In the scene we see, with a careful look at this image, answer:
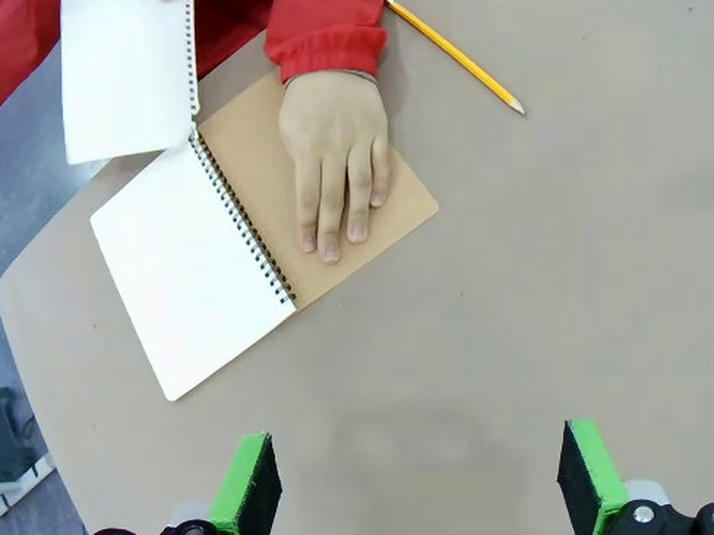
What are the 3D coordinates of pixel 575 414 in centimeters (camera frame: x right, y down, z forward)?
(15.4, 10.4, 34.4)

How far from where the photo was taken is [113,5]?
0.398 metres

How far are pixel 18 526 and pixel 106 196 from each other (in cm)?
176.8

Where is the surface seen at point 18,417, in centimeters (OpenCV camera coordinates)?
(-122.4, 53.7, 158.8)

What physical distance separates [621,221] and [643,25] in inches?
7.34

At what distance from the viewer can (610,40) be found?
1.272 ft

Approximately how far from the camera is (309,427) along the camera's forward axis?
1.297 feet

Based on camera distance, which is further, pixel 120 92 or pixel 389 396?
pixel 120 92

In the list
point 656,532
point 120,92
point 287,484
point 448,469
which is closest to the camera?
point 656,532

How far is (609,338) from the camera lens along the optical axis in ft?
1.140

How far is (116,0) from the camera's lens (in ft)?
1.305

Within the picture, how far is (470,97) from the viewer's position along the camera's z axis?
412 millimetres

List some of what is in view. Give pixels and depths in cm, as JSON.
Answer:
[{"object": "yellow pencil", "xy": [455, 56], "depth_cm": 41.5}, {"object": "spiral notebook", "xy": [202, 269], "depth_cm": 44.4}, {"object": "paper", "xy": [123, 59], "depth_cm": 41.4}]

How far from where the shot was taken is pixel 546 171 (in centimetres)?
38.3

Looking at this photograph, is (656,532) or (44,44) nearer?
(656,532)

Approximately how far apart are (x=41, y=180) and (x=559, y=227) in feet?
6.413

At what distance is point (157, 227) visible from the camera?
0.466 metres

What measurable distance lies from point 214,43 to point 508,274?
41.5 cm
